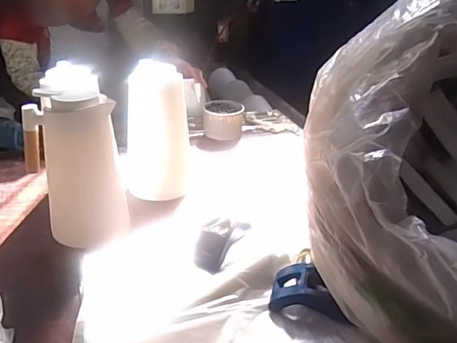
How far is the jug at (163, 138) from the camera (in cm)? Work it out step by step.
Edge pixels: (159, 61), (159, 201)
Real size ≈ 27.2 cm
Apparent size = 201 - 61 = 140 px
Focal length ≈ 460 px
Distance from the camera = focal length · real size / apparent size = 460 · 27.2 / 140 = 89.4 cm
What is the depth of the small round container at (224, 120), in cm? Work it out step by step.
Edge pixels: (203, 120), (243, 120)
Real size ≈ 10.6 cm
Apparent size = 243 - 203 = 40 px
Distance from the camera = focal length · real size / apparent size = 460 · 10.6 / 40 = 121.9 cm
